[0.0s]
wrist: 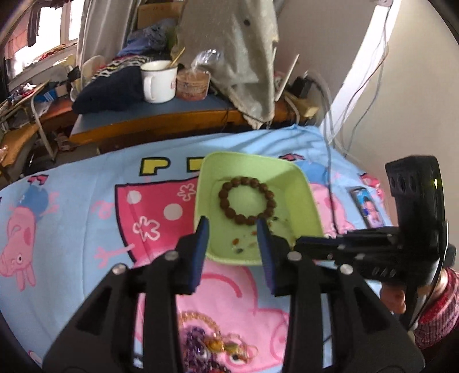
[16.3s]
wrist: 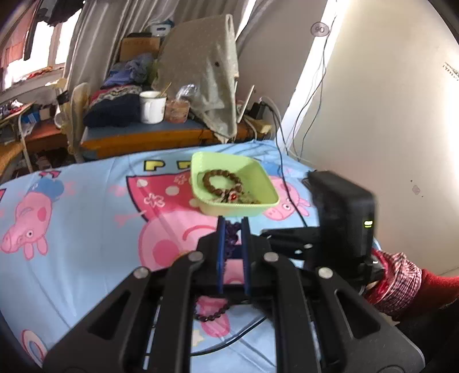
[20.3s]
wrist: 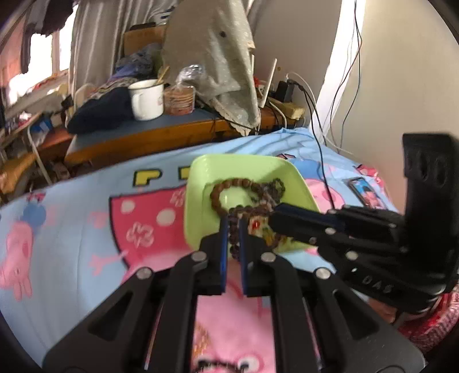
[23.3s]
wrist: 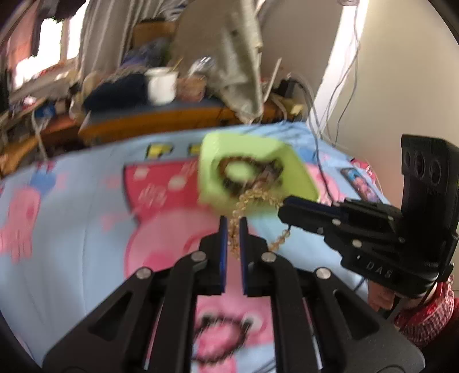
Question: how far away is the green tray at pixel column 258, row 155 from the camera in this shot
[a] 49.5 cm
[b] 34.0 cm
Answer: [b]

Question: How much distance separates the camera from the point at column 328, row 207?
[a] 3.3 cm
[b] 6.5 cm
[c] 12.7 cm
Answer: [c]

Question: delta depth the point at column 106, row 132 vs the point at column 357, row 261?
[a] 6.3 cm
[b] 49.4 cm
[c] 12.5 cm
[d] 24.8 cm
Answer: [d]

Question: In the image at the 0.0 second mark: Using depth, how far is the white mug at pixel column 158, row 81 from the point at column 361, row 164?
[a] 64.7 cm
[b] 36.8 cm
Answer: [a]

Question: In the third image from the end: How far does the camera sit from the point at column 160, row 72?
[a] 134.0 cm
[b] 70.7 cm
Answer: [b]

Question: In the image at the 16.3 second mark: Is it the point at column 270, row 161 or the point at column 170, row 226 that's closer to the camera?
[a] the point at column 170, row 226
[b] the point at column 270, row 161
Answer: [a]

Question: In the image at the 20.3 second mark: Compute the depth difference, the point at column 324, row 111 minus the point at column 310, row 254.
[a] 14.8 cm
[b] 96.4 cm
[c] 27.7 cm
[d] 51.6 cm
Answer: [c]

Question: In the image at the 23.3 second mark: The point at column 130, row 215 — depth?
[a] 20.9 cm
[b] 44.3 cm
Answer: [a]

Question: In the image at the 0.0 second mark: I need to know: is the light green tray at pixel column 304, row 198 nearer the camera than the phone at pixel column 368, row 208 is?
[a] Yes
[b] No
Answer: [a]

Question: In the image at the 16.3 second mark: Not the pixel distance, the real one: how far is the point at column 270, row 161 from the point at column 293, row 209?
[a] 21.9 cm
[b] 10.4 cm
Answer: [a]

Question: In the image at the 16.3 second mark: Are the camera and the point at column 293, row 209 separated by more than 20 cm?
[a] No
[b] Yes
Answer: [b]

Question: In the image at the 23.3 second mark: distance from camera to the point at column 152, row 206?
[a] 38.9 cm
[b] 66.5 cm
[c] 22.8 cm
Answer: [c]

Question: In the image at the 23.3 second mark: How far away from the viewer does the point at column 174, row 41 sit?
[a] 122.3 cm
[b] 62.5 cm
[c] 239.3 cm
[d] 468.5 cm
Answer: [b]

